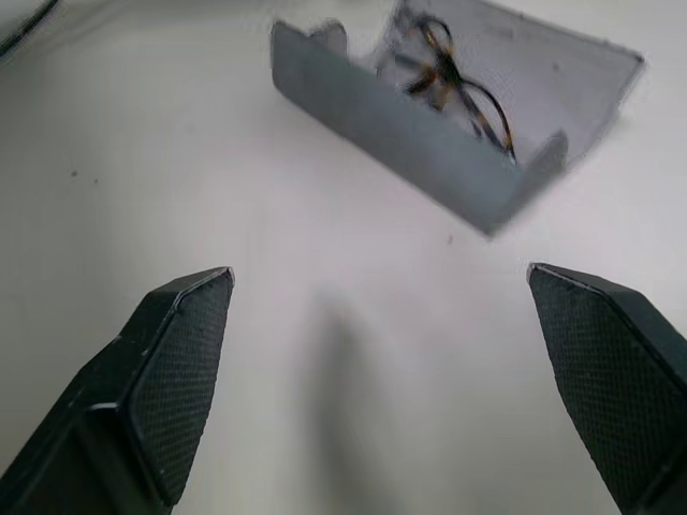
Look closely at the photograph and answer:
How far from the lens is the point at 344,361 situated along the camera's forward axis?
0.479ft

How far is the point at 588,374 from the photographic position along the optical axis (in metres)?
0.077

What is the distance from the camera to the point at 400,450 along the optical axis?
12.7 centimetres

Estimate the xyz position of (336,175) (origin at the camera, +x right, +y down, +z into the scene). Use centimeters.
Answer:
(-0.2, -4.0, 20.9)

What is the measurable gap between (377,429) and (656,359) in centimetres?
8.7

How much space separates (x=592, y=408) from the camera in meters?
0.075

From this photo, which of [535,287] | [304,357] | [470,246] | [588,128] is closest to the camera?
[535,287]

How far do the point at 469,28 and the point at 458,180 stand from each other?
0.139 metres

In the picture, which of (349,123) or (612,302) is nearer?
(612,302)

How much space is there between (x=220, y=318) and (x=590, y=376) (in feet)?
0.243

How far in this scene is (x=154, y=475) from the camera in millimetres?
62

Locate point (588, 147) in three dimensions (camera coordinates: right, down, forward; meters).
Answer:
(0.126, -0.056, 0.215)

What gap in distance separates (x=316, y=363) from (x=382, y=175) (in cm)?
10.3

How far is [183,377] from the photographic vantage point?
71 millimetres

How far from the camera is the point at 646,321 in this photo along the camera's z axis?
0.220ft

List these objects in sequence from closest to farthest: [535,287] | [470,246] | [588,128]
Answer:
[535,287] < [470,246] < [588,128]

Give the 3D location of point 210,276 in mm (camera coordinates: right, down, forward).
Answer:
(-27, 4, 89)

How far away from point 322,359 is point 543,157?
0.408ft

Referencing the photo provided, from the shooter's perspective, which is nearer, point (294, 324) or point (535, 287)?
point (535, 287)

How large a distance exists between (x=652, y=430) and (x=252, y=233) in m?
0.151

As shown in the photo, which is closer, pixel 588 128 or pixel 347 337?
pixel 347 337

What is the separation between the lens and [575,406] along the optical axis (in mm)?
81

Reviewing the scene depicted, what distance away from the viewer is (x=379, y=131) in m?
0.199
